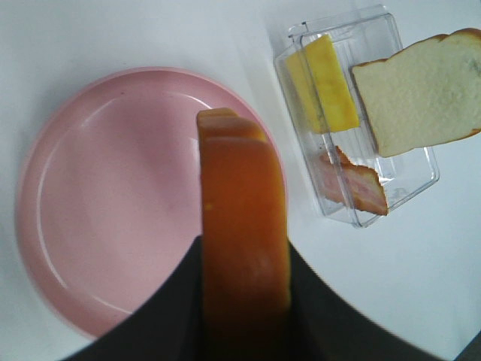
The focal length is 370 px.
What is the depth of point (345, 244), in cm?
40.4
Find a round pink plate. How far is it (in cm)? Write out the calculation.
Pixel: (109, 208)
Edge pixels: (42, 293), (196, 75)
Apparent size = √((196 − 42)² + (293 − 75)²) = 267 px
Physical size ≈ 18.9 cm
Distance from the camera = focal length × physical size / apparent size = 370 × 18.9 / 267 = 26.2 cm
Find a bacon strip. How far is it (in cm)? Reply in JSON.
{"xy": [364, 186], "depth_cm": 31.7}
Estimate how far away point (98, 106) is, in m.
0.279
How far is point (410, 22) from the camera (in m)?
0.482
